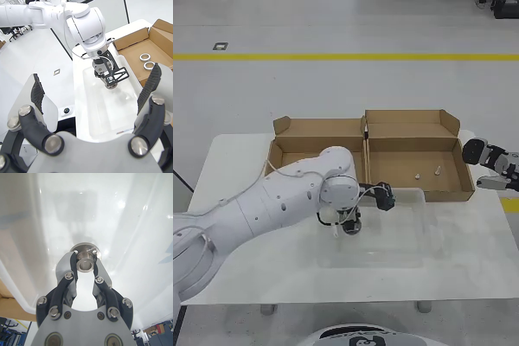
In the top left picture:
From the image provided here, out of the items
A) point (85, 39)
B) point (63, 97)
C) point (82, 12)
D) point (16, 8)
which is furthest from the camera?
point (63, 97)

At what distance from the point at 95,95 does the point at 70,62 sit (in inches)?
61.19

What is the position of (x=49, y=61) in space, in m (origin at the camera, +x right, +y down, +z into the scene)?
(-0.790, -0.516, 2.364)

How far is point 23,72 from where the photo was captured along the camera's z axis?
251.2 centimetres

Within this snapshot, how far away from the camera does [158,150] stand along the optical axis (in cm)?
32.4

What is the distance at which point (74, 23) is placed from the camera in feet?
0.94

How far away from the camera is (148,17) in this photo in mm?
1875

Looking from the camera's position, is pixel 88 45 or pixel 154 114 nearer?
pixel 154 114

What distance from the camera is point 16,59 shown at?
10.559 ft

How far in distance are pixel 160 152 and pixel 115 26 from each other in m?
1.08

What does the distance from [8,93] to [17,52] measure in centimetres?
384.5

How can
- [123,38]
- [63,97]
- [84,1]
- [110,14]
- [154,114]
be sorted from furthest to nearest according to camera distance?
1. [63,97]
2. [110,14]
3. [84,1]
4. [123,38]
5. [154,114]

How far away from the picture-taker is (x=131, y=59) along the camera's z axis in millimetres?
564

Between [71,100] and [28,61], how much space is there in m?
1.95

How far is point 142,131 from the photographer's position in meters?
0.06

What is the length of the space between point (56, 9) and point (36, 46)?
128.42 inches

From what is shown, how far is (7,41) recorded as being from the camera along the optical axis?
497.2cm

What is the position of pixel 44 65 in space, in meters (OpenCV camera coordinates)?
(-0.853, -0.426, 2.336)

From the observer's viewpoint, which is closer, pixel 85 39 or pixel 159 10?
pixel 85 39

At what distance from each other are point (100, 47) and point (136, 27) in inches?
22.60

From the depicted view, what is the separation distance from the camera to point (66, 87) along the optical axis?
1.66 meters

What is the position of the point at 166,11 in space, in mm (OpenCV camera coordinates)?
(1464, -1357, 1747)

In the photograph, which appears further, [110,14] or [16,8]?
[110,14]
